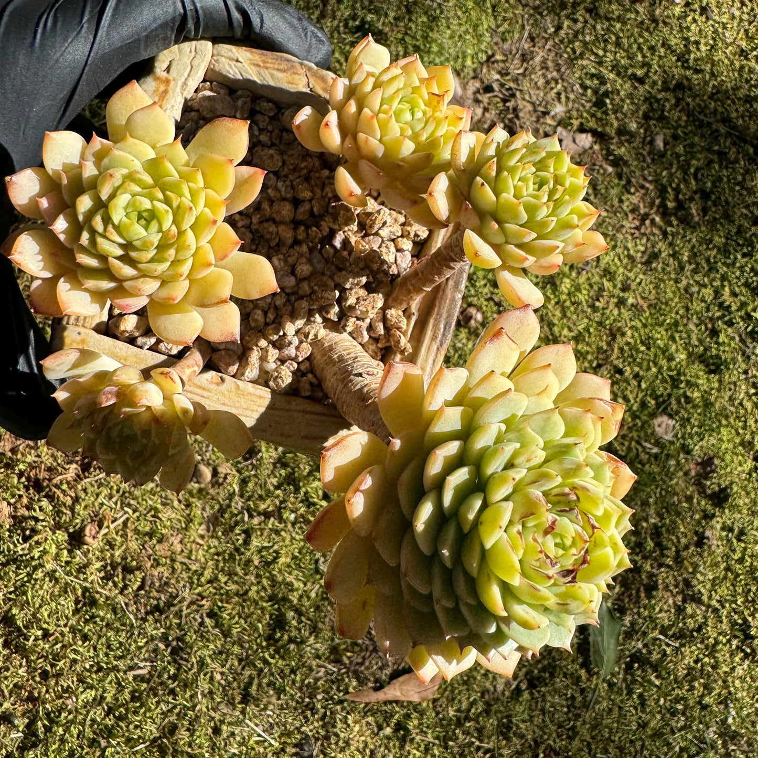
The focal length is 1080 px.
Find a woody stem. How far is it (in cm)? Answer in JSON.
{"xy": [349, 380], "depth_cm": 32.3}
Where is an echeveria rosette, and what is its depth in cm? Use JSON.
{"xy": [478, 507], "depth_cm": 27.3}
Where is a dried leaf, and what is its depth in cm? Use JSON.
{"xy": [400, 691], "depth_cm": 44.9}
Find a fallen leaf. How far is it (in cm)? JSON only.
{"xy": [604, 645], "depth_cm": 46.6}
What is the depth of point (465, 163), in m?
0.30
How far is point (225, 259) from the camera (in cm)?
29.6
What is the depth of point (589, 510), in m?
0.27
